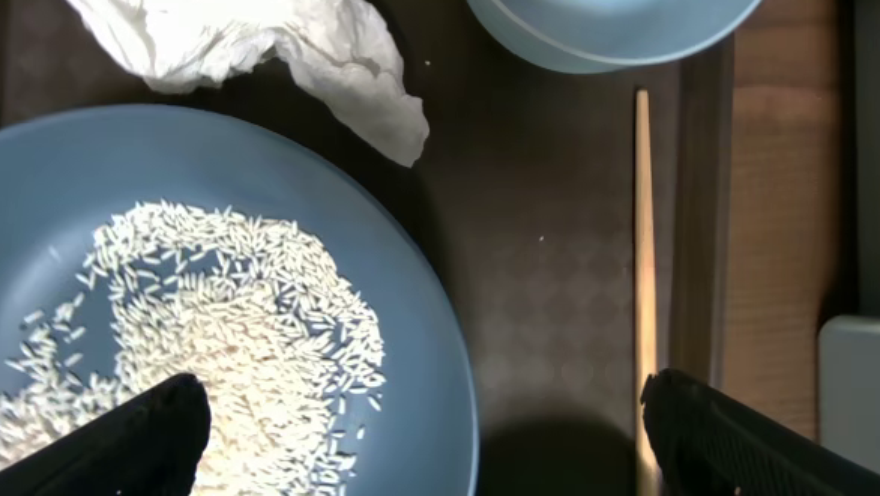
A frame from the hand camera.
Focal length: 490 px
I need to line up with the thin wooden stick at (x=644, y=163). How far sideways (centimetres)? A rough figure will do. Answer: right 9 centimetres
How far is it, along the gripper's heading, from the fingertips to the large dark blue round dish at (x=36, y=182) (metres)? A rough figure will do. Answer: 0.08 metres
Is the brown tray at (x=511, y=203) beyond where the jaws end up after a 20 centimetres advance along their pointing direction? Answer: nope
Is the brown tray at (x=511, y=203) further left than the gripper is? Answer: nope
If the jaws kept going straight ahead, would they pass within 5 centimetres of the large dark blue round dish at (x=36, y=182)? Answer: nope
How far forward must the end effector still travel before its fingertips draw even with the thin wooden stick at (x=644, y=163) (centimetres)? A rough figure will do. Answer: 12 centimetres
